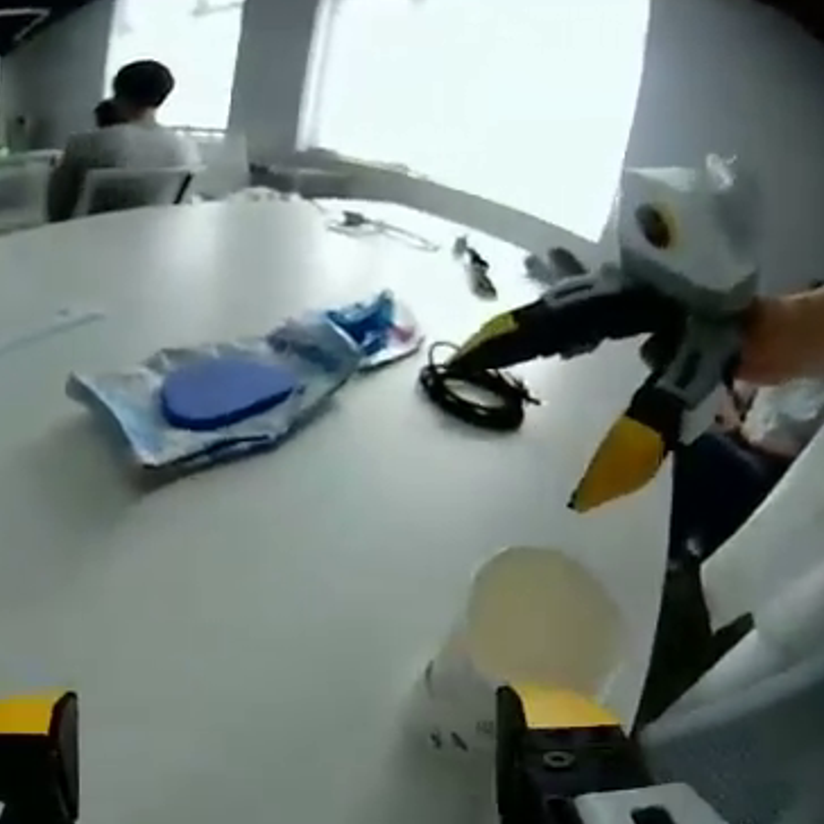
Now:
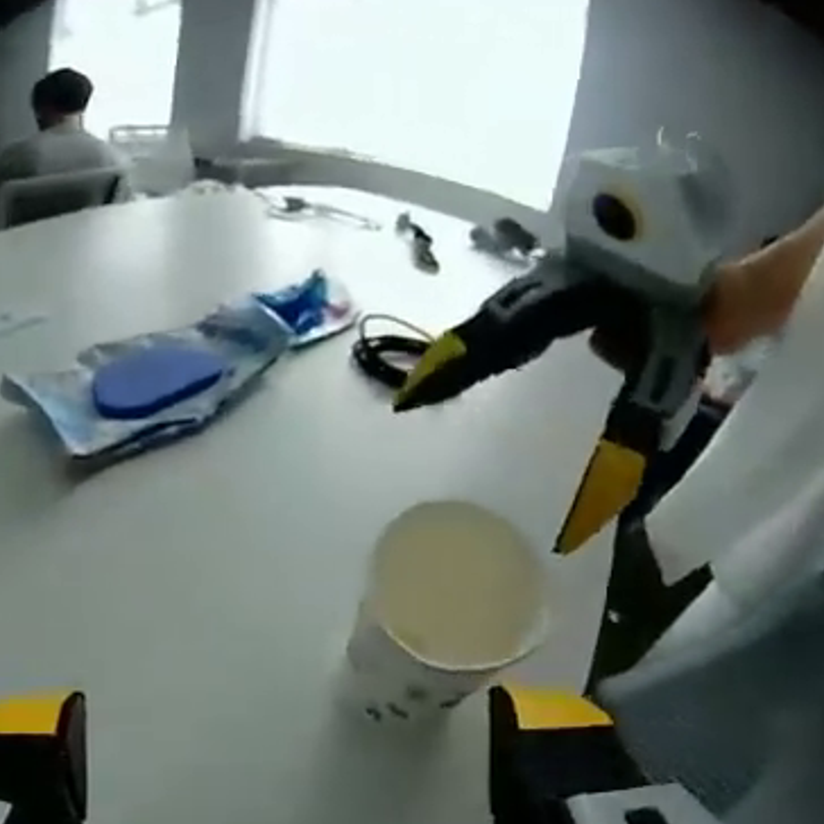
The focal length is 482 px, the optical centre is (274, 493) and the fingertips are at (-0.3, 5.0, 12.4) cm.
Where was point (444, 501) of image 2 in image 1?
[533, 548]
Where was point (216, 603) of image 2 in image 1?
[287, 629]
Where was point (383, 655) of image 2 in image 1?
[464, 689]
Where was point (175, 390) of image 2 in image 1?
[246, 404]
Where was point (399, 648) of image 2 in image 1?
[482, 684]
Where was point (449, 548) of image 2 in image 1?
[541, 596]
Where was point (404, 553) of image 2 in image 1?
[496, 597]
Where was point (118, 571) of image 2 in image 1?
[188, 590]
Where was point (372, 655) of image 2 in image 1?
[453, 688]
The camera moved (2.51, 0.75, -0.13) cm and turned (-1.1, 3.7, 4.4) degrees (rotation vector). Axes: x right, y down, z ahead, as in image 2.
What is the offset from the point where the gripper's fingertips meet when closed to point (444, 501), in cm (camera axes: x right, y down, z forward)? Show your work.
Match in image 1: (533, 548)
Lens distortion: too large to triangulate
Depth by eye ~ 17.0 cm
Right of the camera ~ 6.3 cm
Down from the camera ~ 0.3 cm
Offset = (right, down, depth) - fingertips = (6.3, 0.3, 17.0) - (-0.3, 5.0, 12.4) = (6.6, -4.7, 4.6) cm
Would the fingertips close on that exact spot? no
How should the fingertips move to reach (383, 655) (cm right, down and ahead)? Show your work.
Match in image 1: (464, 689)
Lens distortion: too large to triangulate
Depth by eye ~ 14.5 cm
Right of the camera ~ 3.5 cm
Down from the camera ~ 5.2 cm
Offset = (right, down, depth) - fingertips = (3.5, 5.2, 14.5) - (-0.3, 5.0, 12.4) = (3.8, 0.2, 2.1) cm
Would the fingertips close on that exact spot? no
